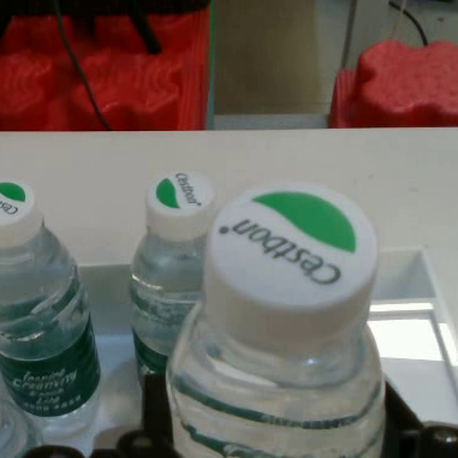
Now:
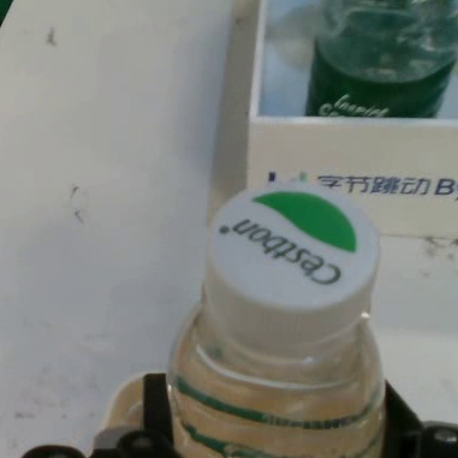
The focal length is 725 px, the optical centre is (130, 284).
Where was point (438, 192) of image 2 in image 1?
out of view
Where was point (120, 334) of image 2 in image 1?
out of view
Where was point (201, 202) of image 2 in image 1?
out of view
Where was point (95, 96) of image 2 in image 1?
out of view
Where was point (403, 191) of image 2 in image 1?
out of view
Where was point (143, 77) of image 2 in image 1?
out of view
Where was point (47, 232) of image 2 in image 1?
out of view
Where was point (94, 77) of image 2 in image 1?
out of view
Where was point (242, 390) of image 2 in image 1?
moved
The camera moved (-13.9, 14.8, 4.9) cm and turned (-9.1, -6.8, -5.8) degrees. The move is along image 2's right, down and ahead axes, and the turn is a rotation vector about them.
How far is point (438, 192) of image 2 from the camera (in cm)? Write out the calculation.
Same point in image 1: out of view, so can't triangulate
Estimated depth ≈ 34.9 cm
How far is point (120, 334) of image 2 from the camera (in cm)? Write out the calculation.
Same point in image 1: out of view, so can't triangulate
Estimated depth ≈ 37.0 cm
